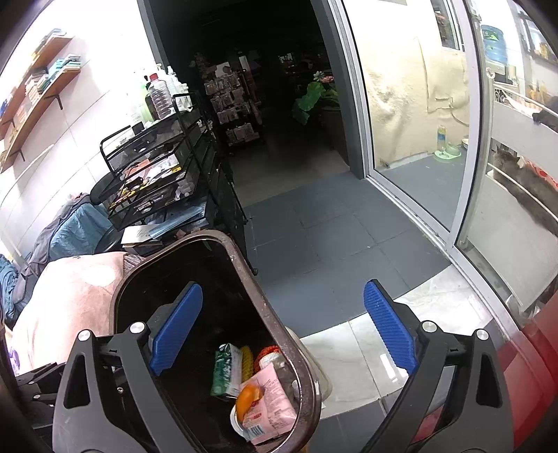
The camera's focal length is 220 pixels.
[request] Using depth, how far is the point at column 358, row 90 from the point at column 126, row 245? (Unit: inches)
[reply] 55.3 inches
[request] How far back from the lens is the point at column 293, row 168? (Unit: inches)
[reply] 76.8 inches
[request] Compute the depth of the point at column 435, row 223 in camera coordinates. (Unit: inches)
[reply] 35.1 inches
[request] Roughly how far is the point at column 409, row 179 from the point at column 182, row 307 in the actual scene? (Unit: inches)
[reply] 58.2 inches
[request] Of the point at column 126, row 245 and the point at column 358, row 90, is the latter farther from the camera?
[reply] yes
